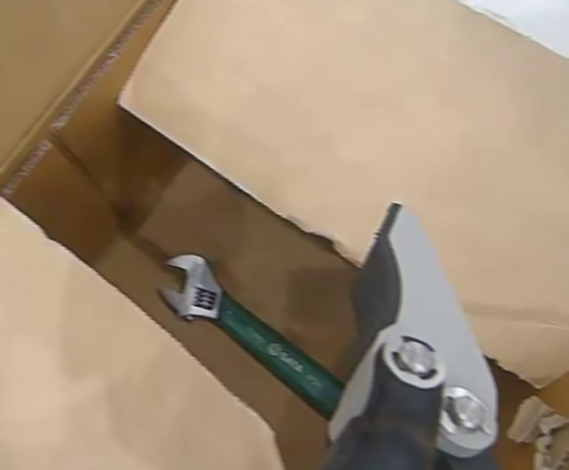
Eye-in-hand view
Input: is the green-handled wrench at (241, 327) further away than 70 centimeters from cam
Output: No
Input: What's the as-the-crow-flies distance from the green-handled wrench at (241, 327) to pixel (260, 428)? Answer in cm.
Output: Approximately 16.4 centimeters
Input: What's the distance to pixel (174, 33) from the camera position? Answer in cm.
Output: Approximately 24.7 centimeters
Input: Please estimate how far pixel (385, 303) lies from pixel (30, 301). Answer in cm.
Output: Approximately 14.3 centimeters
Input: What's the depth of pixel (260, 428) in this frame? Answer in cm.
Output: Approximately 18.7 centimeters
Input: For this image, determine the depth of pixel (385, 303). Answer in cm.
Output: Approximately 11.2 centimeters
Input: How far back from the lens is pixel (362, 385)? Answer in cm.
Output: Approximately 9.6 centimeters
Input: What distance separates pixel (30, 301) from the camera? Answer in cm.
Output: Approximately 19.2 centimeters
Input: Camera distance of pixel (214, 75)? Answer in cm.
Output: Approximately 24.6 centimeters
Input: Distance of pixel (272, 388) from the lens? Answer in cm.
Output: Approximately 35.2 centimeters
